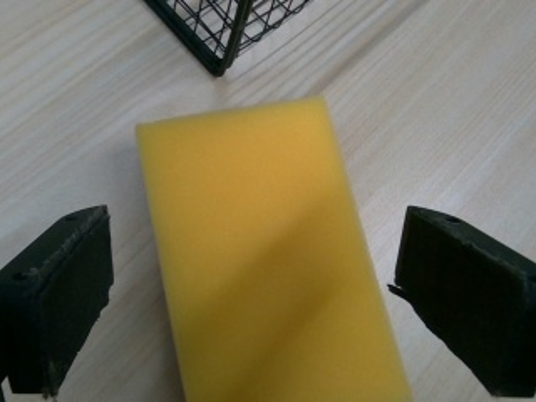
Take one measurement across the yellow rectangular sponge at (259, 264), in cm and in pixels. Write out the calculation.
Real span ≈ 6.9 cm
Endpoints: (165, 282), (366, 245)
Span in pixels = √((366 - 165)² + (282 - 245)²) = 204 px
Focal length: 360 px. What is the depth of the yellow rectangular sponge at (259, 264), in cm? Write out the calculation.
Distance from the camera = focal length · real span / span in pixels = 360 · 6.9 / 204 = 12.2 cm
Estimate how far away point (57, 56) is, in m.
0.153
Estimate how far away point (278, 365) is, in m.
0.113
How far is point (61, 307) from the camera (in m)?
0.069
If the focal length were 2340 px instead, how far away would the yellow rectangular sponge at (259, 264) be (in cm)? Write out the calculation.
Distance from the camera = focal length · real span / span in pixels = 2340 · 6.9 / 204 = 79.1 cm
